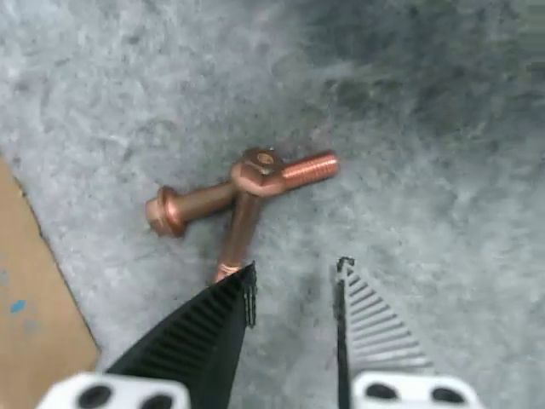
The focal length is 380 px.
Between the point at (467, 167) and the cardboard box at (42, 276), how far is it?
A) 174 mm
B) 32 mm
C) 99 mm
D) 57 mm
Answer:
A
Tell me the distance from the viewpoint to the cardboard box at (42, 276).
A) 166 mm
B) 278 mm
Answer:
A
Is the point at (444, 238) more distant from the camera than 67 mm?
A) Yes
B) No
Answer:
A
For the point at (506, 348) and the point at (421, 37), how much farther from the camera is the first?
A) 82 mm
B) 38 mm
C) 386 mm
D) 178 mm
Answer:
B
Given the point at (60, 318) and the point at (467, 167), return the one closer to the camera.
A) the point at (60, 318)
B) the point at (467, 167)
Answer:
B
the depth at the point at (177, 216)?
A) 146 mm
B) 279 mm
C) 40 mm
D) 76 mm
Answer:
A
Roughly how far is the point at (421, 37) from the point at (177, 216) in the actual scene?
A) 49 mm
B) 102 mm
C) 24 mm
Answer:
B
For this image, determine the depth of the point at (121, 269).
A) 175 mm
B) 362 mm
C) 122 mm
D) 252 mm
Answer:
A
